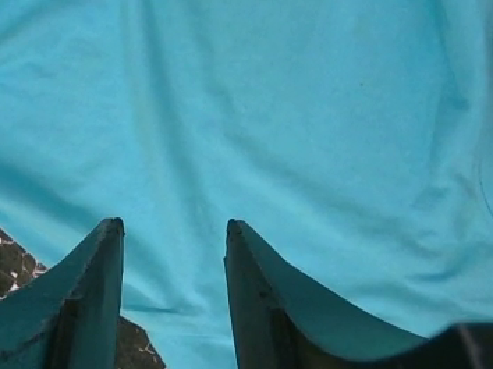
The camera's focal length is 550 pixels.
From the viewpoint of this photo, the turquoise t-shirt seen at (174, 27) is 29.2 cm away.
